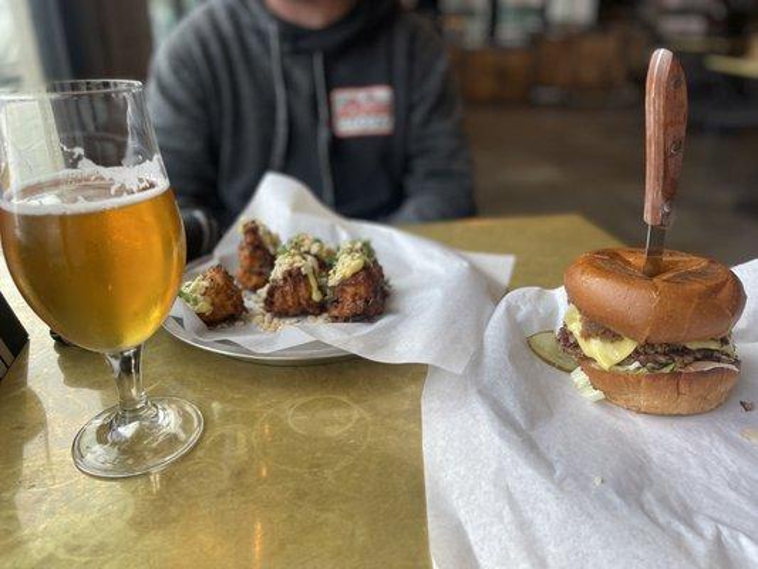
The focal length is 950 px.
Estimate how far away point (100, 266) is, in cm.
55.5
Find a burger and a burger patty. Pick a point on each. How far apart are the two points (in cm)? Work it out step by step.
Burger: at (653, 330), depth ≈ 60.7 cm
Burger patty: at (650, 352), depth ≈ 62.6 cm
Offset across the image ≈ 1.5 cm
Depth offset = 62.6 - 60.7 = 1.9 cm
Distance = sqrt(offset across the image^2 + depth offset^2) = sqrt(1.5^2 + 1.9^2) = 2.4 cm
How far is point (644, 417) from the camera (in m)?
0.617
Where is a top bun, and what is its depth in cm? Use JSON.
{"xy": [657, 296], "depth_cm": 60.2}
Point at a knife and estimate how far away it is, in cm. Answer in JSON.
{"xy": [663, 150], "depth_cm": 58.3}
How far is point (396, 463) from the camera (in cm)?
58.4
